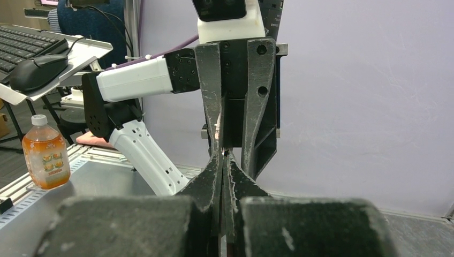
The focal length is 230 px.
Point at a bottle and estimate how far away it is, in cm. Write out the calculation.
Pixel: (43, 141)
Endpoints: (38, 114), (52, 188)
Span in the image = √((52 - 38)² + (188 - 114)²) = 75 px
True span ≈ 20.0 cm
Depth = focal length × true span / span in the image = 230 × 20.0 / 75 = 61.3 cm
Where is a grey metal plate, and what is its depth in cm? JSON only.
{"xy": [101, 179], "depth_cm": 69.0}
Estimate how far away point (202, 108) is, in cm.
69.6
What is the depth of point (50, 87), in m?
0.392
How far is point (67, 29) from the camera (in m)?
1.060
